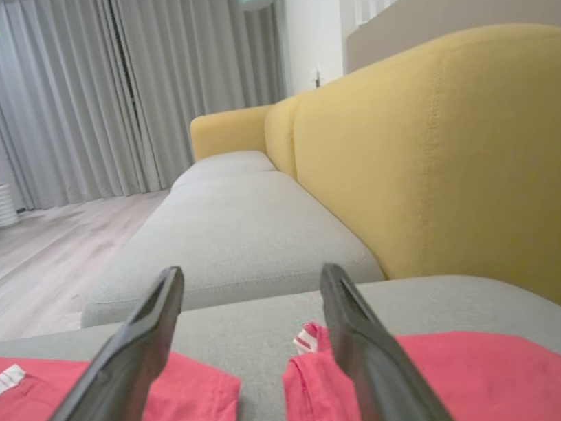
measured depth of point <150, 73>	3366mm
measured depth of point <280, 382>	274mm
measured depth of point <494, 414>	200mm
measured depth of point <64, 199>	3473mm
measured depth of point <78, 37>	3199mm
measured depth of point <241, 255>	627mm
